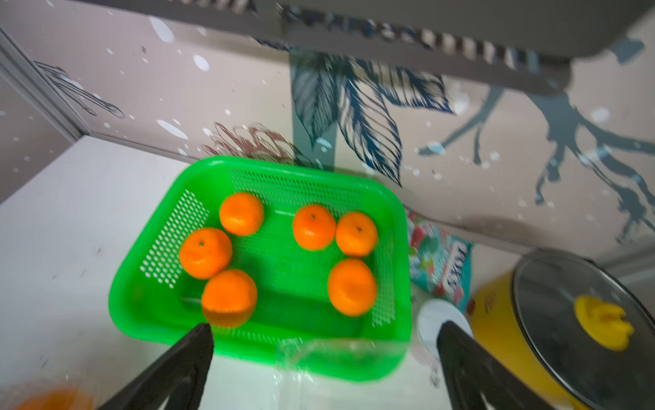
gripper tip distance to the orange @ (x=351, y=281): 25.2 centimetres
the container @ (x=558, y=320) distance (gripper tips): 32.6 centimetres
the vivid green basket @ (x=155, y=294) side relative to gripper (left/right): left
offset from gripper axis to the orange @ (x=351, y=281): right 3.6 centimetres; down 15.9 centimetres
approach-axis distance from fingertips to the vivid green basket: 17.2 centimetres
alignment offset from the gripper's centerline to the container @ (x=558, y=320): right 26.7 centimetres; down 14.4 centimetres
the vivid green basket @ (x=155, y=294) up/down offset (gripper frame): down 16.5 centimetres
